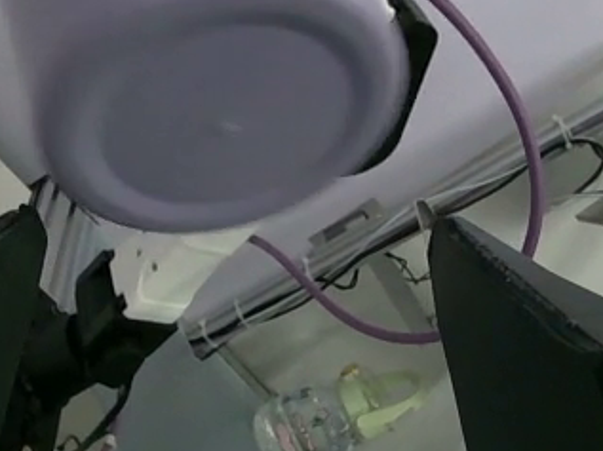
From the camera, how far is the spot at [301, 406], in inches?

40.0 inches

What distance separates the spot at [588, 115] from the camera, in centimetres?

89.0 centimetres

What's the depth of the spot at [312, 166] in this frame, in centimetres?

13.7 centimetres

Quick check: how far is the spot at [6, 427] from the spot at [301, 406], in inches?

19.4 inches

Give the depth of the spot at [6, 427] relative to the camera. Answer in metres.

0.587 metres

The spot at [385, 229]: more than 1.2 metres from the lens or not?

no

